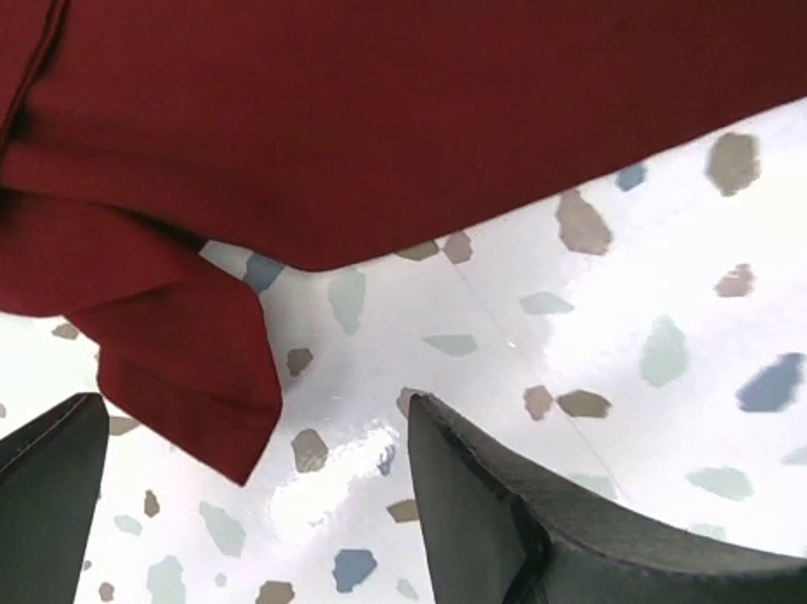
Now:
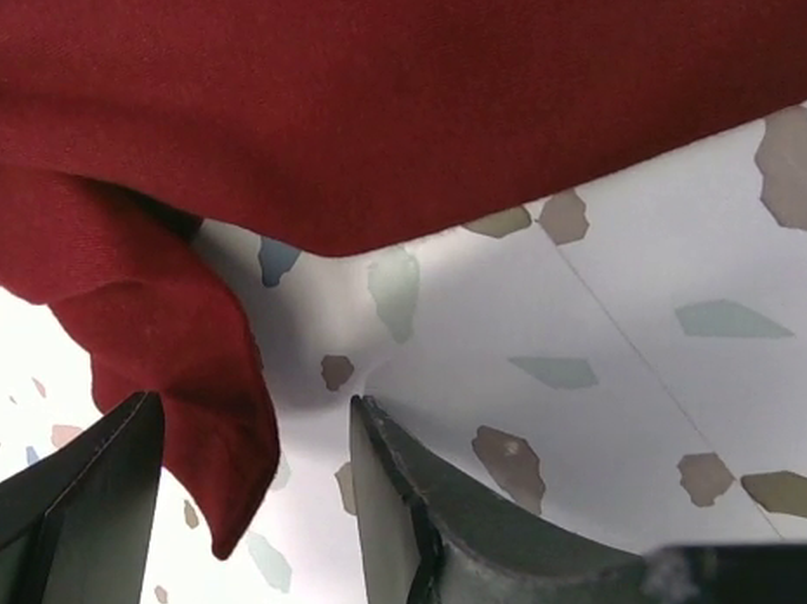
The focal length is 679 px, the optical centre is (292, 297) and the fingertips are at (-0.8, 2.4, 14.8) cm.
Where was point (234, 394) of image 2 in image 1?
[243, 376]
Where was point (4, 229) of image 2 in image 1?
[38, 253]
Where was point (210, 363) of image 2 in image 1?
[224, 352]
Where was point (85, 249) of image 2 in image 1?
[120, 265]
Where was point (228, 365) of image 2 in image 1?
[241, 353]
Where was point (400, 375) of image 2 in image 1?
[349, 358]
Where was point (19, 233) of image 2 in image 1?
[54, 255]
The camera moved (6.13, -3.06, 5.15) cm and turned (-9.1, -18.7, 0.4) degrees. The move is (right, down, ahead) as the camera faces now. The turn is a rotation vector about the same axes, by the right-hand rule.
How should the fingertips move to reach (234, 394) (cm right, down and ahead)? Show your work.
Match in image 1: (243, 376)
Lens distortion: small
Without the rotation = (243, 376) rotated by (9.1, 18.7, -0.4) degrees = (469, 267)
Shift in x = 469 - 234 = 235 px
Pixels from centre = 469 - 292 = 177 px
Depth = (focal length * move right - pixels from centre * move ahead) / shift = (679 * 6.13 - 177 * 5.15) / 235 = (4162.27 - 911.55) / 235 = 3250.72 / 235 = 13.8 cm
Right of the camera = (x - centre x) * depth / focal length = (234 - 292) * 13.8 / 679 = -1.2 cm
Down from the camera = (y - centre y) * depth / focal length = (394 - 297) * 13.8 / 679 = 2.0 cm
Offset = (right, down, depth) - fingertips = (-1.2, 2.0, 13.8) - (-0.8, 2.4, 14.8) = (-0.4, -0.4, -1.0) cm
Between the fingers? maybe
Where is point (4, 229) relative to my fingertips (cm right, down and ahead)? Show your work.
Match in image 1: (38, 253)
Lens distortion: small
Without the rotation = (38, 253) rotated by (9.1, 18.7, -0.4) degrees = (267, 149)
Shift in x = 267 - 4 = 263 px
Pixels from centre = 267 - 292 = -25 px
Depth = (focal length * move right - pixels from centre * move ahead) / shift = (679 * 6.13 - (-25) * 5.15) / 263 = (4162.27 - (-128.75)) / 263 = 4291.02 / 263 = 16.3 cm
Right of the camera = (x - centre x) * depth / focal length = (4 - 292) * 16.3 / 679 = -6.9 cm
Down from the camera = (y - centre y) * depth / focal length = (229 - 297) * 16.3 / 679 = -1.6 cm
Offset = (right, down, depth) - fingertips = (-6.9, -1.6, 16.3) - (-0.8, 2.4, 14.8) = (-6.1, -4.0, 1.5) cm
Between the fingers? no
